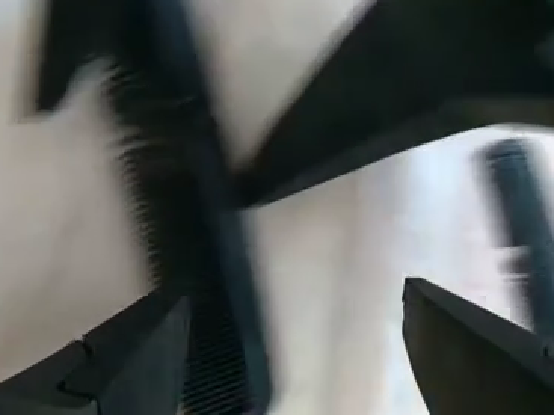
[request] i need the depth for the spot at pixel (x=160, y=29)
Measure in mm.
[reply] roughly 120mm
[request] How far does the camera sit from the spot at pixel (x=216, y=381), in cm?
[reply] roughly 11.6cm
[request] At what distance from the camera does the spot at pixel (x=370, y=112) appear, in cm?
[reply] roughly 10.0cm
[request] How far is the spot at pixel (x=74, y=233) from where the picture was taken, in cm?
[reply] roughly 10.4cm
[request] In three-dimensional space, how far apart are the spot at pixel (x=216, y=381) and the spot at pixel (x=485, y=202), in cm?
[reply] roughly 11.3cm
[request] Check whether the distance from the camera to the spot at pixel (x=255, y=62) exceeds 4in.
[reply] yes
